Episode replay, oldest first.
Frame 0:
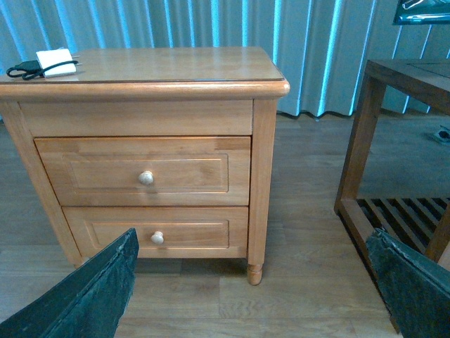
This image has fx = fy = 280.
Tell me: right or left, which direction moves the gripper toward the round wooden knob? left
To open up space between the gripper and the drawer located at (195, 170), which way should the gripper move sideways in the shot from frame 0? right
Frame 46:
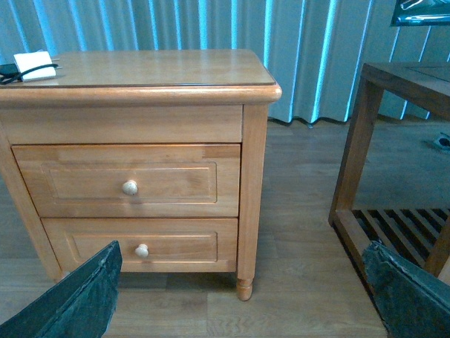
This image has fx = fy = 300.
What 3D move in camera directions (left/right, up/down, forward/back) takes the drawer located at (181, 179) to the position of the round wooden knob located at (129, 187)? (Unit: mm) 86 mm to the left; 12 mm down; 12 mm back
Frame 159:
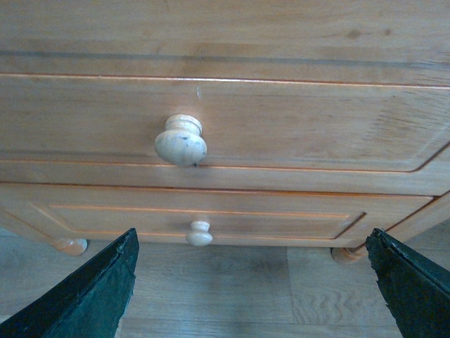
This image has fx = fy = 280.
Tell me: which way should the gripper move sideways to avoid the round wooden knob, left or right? right
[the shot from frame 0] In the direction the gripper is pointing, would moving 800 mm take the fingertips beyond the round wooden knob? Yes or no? yes
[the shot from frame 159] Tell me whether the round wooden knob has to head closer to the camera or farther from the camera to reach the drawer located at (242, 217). farther
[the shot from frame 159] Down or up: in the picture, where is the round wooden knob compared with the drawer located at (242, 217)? up
